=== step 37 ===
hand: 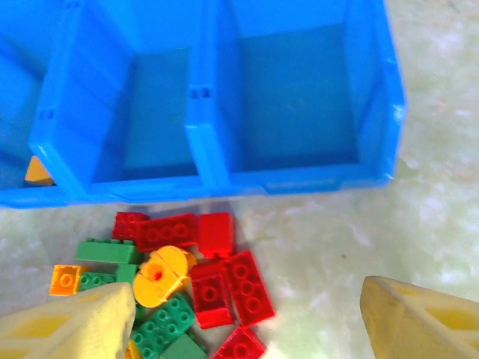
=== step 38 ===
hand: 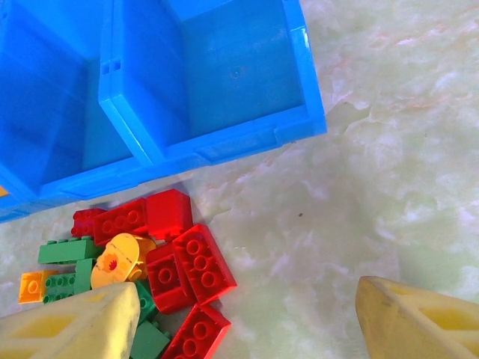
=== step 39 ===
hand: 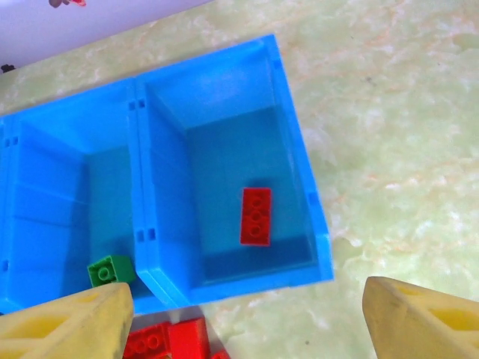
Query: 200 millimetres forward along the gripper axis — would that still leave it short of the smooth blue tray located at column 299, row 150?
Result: no
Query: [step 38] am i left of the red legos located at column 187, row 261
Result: no
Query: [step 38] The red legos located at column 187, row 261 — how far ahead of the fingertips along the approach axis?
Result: 140 millimetres or so.
